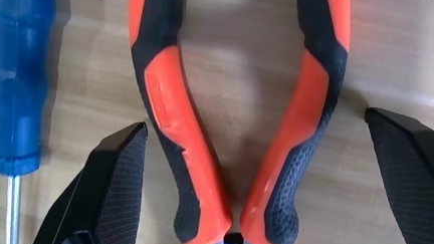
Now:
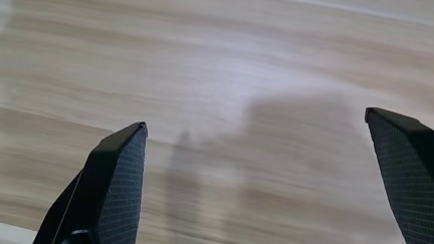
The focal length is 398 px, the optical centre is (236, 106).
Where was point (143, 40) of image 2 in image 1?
hidden
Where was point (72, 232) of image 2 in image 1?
on the gripper
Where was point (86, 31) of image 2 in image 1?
[331, 189]
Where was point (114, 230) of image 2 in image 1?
on the gripper
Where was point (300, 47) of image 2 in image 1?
out of view
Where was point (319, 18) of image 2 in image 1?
out of view
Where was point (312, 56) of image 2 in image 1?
out of view
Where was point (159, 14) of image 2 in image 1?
out of view
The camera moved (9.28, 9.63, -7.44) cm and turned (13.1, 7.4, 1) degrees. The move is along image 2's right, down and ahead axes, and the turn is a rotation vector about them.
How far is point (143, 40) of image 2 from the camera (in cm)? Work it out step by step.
Match in image 1: hidden, so can't triangulate
Depth ≈ 20.1 cm
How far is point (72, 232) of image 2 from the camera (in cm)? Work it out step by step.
Match in image 1: it moves with the camera, so can't triangulate
Depth ≈ 8.0 cm
